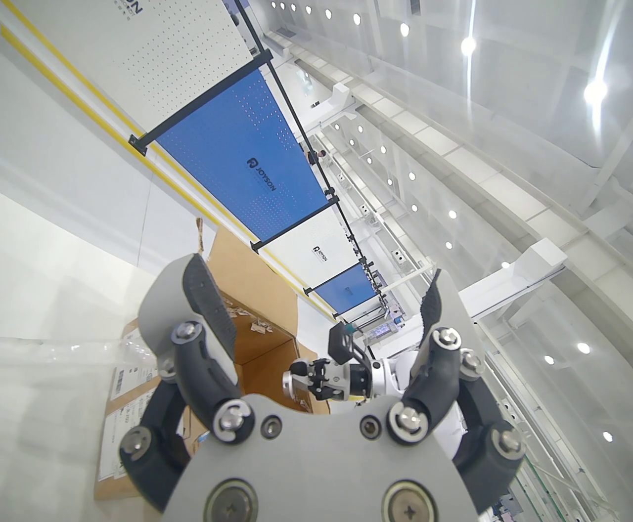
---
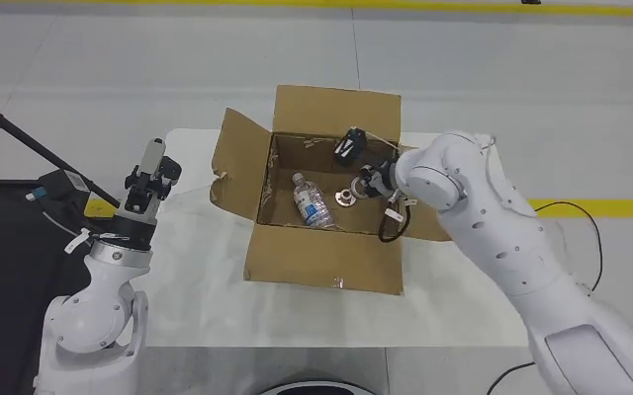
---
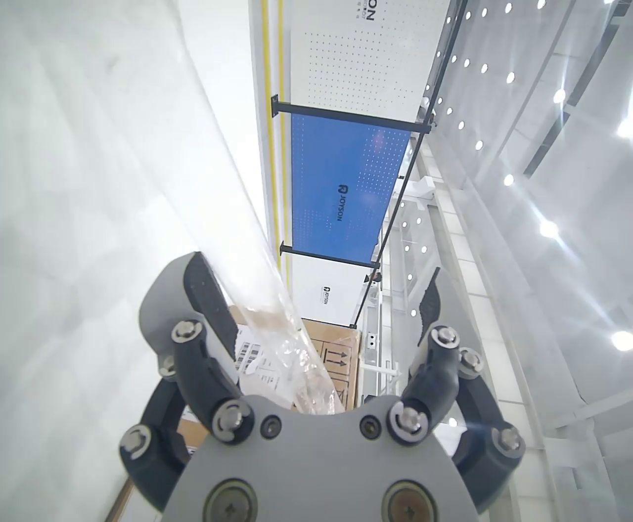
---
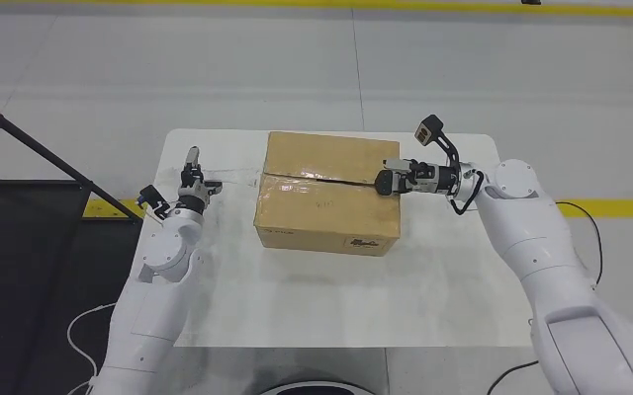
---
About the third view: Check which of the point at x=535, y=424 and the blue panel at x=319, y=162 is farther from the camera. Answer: point at x=535, y=424
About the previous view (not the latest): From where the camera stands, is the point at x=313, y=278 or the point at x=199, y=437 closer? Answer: point at x=199, y=437
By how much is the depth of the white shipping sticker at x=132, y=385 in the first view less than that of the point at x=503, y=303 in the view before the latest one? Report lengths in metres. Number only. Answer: 7.2
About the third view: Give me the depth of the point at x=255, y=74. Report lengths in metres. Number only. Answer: 1.4
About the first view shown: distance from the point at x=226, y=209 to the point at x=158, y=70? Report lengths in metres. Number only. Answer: 1.2
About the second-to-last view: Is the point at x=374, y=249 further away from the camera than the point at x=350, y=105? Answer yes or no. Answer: yes
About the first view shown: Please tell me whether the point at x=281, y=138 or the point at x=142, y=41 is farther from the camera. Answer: point at x=281, y=138
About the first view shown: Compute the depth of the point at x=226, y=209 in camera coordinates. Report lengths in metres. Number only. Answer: 2.3
